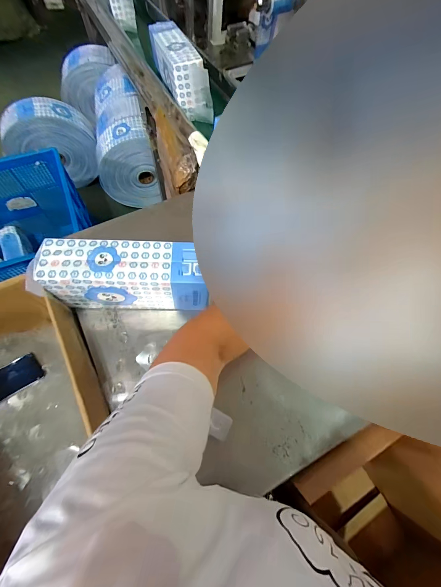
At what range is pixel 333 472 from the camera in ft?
1.730

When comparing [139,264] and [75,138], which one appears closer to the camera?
[139,264]

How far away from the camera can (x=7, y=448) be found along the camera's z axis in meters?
0.658

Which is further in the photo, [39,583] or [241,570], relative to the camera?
[241,570]

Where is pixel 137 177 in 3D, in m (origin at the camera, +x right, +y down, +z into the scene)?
(-0.475, -0.660, 1.535)

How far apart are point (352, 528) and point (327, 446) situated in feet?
1.212

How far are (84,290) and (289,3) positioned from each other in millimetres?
2189

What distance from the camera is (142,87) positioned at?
1.015m

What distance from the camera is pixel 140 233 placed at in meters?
0.765

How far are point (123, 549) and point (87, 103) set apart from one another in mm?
2222

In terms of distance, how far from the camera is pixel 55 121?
1.533 metres

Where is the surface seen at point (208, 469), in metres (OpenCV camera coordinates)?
(-0.022, 0.320, 0.502)

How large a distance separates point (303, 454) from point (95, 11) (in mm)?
2156

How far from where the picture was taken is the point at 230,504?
24.0 cm

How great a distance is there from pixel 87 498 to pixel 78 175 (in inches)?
82.28

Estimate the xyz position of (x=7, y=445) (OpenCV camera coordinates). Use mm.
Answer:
(-516, 367, 653)

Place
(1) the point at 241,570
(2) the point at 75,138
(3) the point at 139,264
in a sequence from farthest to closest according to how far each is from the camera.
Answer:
(2) the point at 75,138 > (3) the point at 139,264 > (1) the point at 241,570

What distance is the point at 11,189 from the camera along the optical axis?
1386mm

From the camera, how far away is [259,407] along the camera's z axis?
0.576 metres

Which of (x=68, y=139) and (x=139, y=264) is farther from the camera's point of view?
(x=68, y=139)

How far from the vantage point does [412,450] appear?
0.601 m

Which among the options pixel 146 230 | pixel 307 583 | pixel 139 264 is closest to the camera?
pixel 307 583

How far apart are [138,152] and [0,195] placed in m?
0.770
